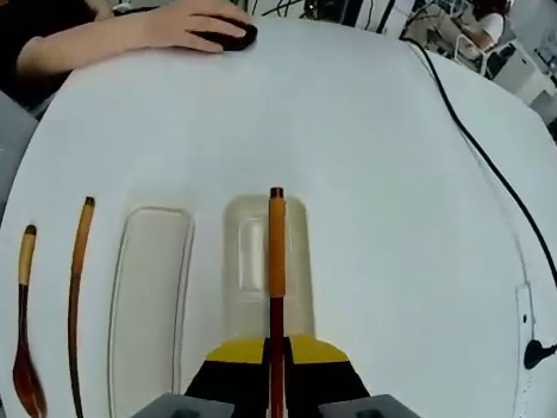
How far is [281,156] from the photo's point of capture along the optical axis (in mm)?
203

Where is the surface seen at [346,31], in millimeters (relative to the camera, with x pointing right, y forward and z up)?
(114, 332, 296)

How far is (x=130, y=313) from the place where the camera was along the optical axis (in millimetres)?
138

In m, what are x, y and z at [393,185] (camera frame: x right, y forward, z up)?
(0.101, 0.204, 0.022)

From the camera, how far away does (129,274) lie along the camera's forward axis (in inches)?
5.89

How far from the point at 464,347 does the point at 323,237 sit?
166mm

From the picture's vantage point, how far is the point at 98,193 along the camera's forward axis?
0.565ft

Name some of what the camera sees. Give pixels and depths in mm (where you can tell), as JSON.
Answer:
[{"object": "spoon", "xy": [25, 339]}, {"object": "cutlery case", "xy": [242, 244], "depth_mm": 166}, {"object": "white table", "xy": [355, 161], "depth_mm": 210}]

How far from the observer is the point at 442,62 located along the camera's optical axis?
0.355m

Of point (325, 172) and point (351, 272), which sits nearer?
point (351, 272)

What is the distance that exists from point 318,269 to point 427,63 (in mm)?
418

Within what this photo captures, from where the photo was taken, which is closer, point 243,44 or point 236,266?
point 236,266

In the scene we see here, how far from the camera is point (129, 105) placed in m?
0.216

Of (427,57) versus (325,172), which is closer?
(325,172)

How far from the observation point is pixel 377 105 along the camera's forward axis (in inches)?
9.80

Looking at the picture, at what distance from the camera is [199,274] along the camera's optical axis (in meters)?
0.156

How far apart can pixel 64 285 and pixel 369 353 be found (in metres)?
0.235

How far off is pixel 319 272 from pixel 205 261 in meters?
0.078
